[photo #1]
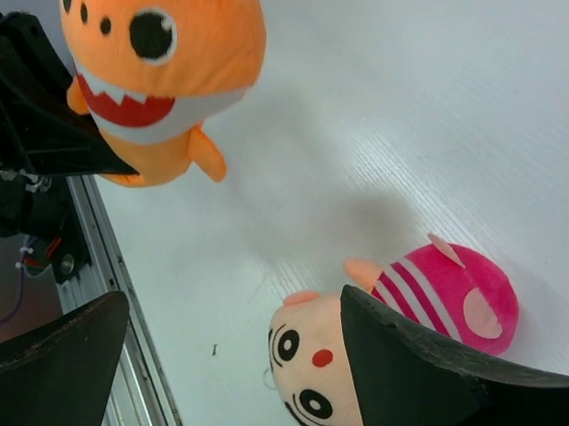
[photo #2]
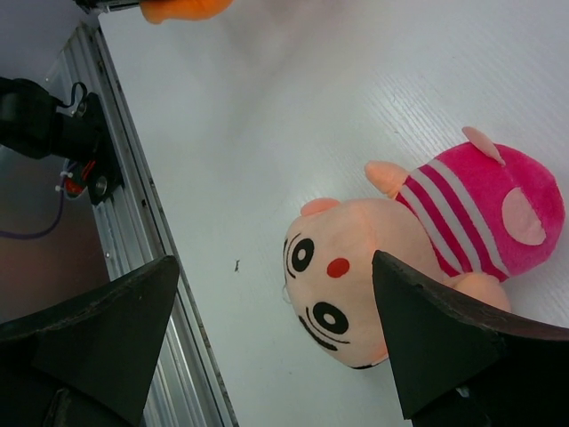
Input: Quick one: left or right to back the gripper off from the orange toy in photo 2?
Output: right
